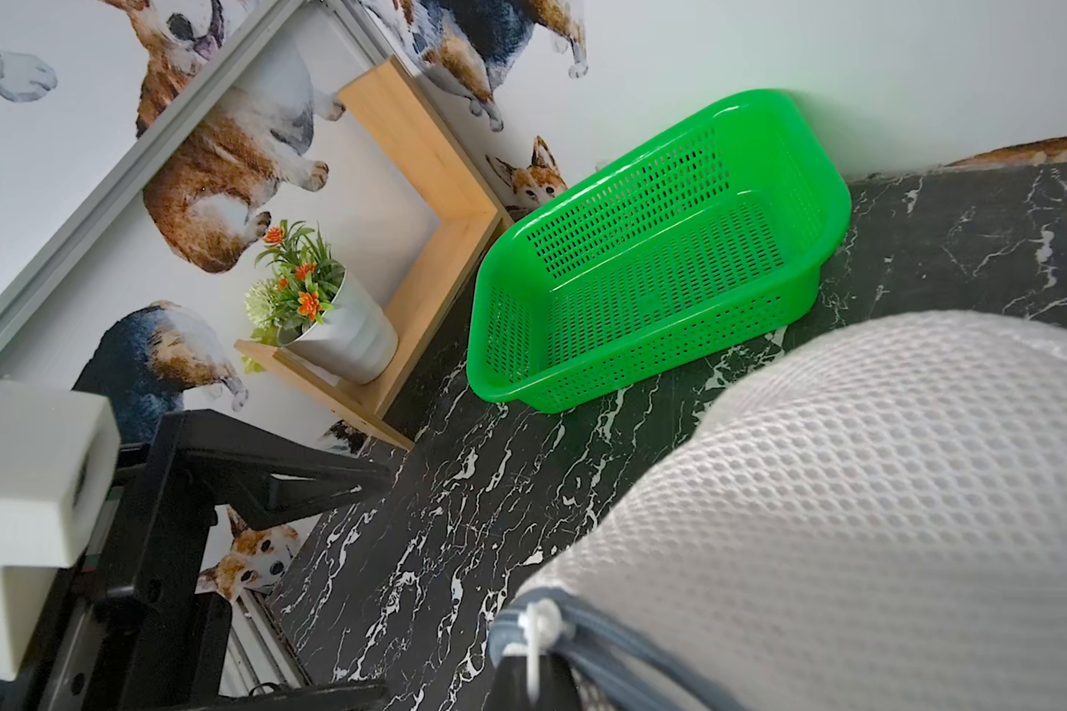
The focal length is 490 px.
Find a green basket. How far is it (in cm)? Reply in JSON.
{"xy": [669, 260], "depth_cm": 59.3}
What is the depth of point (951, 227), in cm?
42.6
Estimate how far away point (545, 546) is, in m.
0.495
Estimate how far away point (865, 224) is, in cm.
47.1
